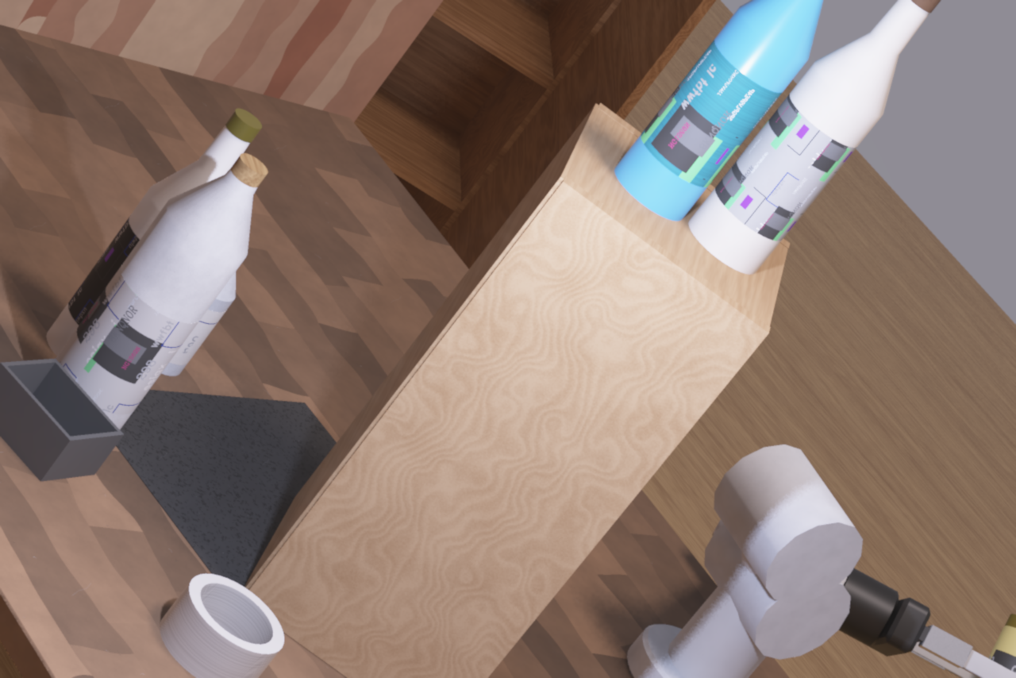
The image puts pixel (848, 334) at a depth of 708 centimetres.
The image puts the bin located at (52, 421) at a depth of 294 centimetres.
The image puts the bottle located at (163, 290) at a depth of 298 centimetres.
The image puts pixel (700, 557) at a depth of 562 centimetres.
